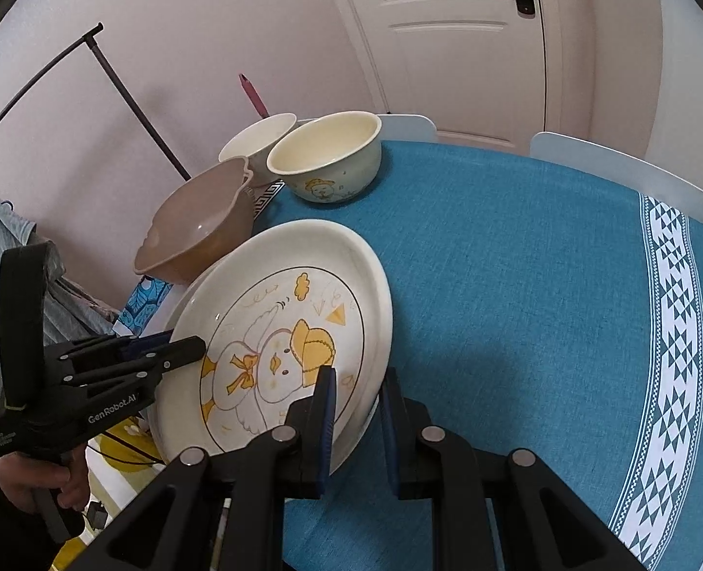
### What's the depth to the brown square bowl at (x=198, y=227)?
351 millimetres

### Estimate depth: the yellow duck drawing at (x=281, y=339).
177 millimetres

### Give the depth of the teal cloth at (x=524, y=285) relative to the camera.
180 millimetres

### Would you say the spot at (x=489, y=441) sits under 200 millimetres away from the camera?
Yes

